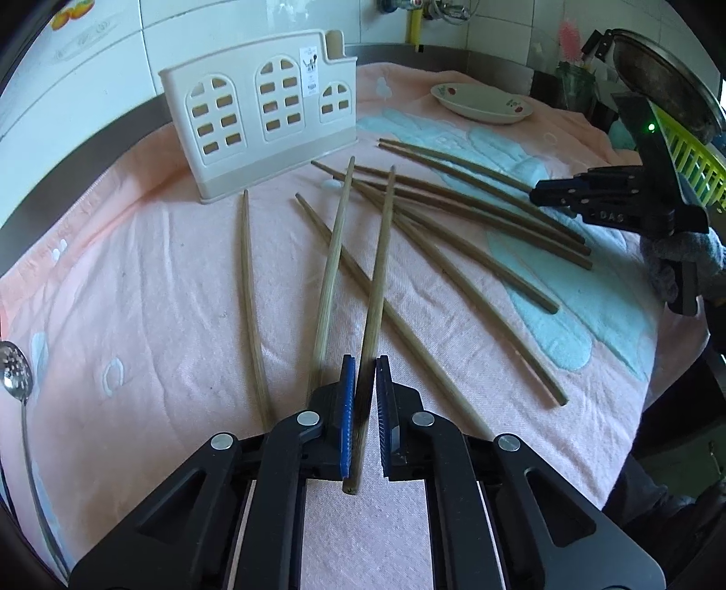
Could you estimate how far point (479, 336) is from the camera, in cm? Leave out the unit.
14.7
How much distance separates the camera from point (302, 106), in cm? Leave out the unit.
21.9
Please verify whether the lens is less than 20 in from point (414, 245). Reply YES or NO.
YES
